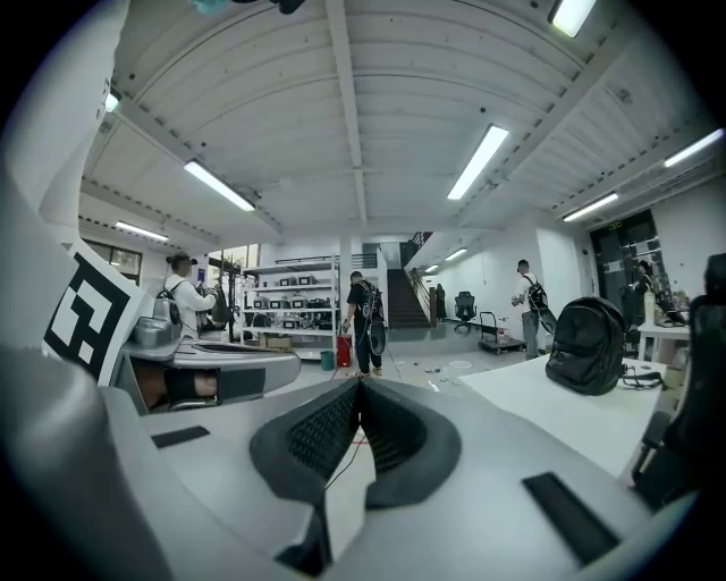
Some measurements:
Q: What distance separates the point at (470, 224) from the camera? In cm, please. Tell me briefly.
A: In this image, the depth of the point at (470, 224) is roughly 330 cm.
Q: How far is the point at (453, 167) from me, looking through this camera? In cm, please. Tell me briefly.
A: From the viewpoint of this photo, the point at (453, 167) is 186 cm away.
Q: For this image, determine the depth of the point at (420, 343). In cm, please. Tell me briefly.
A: The point at (420, 343) sits 338 cm from the camera.
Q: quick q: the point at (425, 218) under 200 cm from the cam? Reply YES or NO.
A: NO
